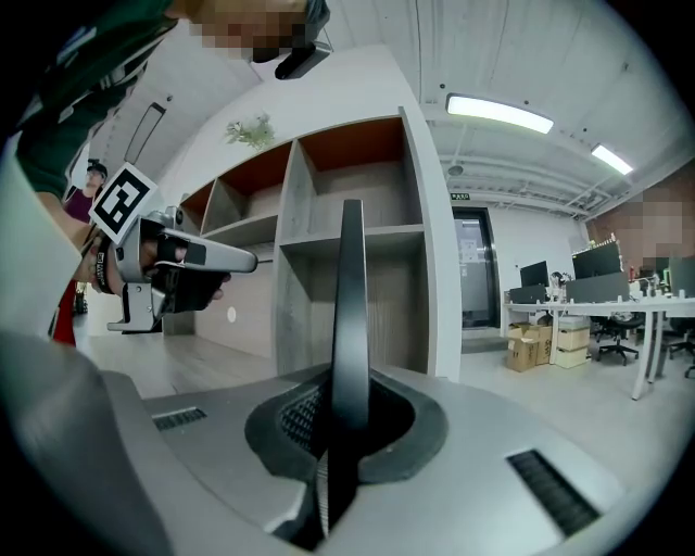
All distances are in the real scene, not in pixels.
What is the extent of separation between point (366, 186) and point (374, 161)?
76 millimetres

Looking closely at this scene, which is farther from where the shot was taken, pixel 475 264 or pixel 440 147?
pixel 475 264

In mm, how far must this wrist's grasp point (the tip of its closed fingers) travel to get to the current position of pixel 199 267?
150

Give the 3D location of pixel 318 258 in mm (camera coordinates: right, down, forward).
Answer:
(-75, -48, 377)

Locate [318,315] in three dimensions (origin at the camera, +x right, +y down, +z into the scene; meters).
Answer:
(-0.077, 0.085, 0.380)

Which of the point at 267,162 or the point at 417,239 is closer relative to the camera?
the point at 417,239

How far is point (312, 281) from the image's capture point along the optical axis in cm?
38.9

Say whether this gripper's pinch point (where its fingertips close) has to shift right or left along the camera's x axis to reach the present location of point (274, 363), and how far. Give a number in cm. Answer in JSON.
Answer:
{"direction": "left", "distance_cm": 13.0}

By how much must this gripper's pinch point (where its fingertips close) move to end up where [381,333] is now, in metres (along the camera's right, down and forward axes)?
(0.073, 0.063, 0.234)

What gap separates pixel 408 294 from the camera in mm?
332

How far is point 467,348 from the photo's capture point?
2.02 m

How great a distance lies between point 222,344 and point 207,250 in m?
0.51

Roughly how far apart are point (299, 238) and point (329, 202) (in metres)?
0.18

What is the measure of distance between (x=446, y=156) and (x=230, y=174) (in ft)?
7.46

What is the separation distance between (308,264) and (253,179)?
33.1 centimetres

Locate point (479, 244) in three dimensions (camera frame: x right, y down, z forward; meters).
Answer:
(2.143, -0.584, 2.316)

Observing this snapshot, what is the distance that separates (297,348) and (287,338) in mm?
43

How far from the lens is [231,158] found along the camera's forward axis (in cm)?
58.8

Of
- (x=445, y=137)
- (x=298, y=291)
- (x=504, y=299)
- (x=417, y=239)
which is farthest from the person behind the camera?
(x=504, y=299)

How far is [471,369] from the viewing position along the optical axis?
158.2cm

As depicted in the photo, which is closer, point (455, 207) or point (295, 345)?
point (295, 345)

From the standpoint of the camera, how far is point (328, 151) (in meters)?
0.34

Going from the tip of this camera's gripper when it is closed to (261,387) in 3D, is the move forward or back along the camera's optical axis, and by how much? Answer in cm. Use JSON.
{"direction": "back", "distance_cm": 3.7}

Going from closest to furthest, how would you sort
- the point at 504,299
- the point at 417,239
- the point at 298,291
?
the point at 417,239, the point at 298,291, the point at 504,299

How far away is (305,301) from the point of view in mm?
363

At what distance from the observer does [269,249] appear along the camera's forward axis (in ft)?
1.35

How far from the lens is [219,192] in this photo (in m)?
0.38
